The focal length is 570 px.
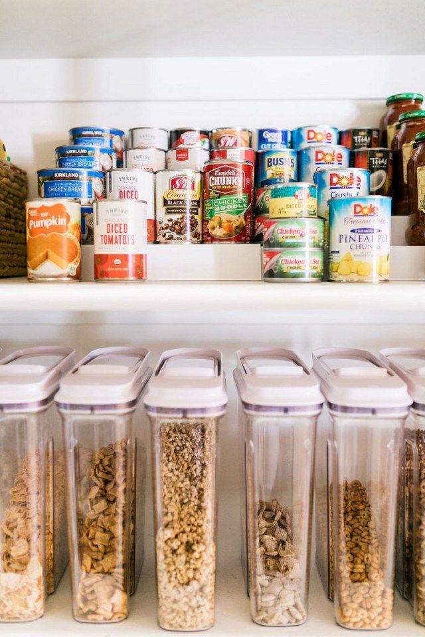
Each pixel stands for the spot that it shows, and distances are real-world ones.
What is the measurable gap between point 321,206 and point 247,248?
14 centimetres

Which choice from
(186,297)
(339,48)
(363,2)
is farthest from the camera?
(339,48)

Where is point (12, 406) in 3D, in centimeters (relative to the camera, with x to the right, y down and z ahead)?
(-27, 12, 77)

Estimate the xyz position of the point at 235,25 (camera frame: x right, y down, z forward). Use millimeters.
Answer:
(39, -505, 987)

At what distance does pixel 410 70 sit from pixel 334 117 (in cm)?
17

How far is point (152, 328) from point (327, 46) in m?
0.64

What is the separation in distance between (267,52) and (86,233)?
0.51 m

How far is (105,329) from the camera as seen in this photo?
1174mm

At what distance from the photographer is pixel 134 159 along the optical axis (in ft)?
3.31

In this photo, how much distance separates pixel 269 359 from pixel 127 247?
30cm

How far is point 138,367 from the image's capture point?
2.83 feet

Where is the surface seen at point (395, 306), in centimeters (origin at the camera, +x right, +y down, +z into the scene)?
(23, -1, 71)

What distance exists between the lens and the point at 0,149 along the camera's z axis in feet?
3.31

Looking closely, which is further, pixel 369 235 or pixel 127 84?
pixel 127 84

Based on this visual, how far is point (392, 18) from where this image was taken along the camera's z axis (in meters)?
0.97

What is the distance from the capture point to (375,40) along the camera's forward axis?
1051mm

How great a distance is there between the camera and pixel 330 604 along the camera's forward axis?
0.83 m

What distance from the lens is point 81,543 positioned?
801 millimetres

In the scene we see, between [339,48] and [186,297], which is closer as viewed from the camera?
[186,297]

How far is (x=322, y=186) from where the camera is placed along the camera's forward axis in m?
0.93

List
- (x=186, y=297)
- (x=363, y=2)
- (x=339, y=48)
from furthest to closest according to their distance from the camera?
(x=339, y=48)
(x=363, y=2)
(x=186, y=297)

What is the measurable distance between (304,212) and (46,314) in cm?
59

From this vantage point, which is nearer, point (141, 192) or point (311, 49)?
point (141, 192)
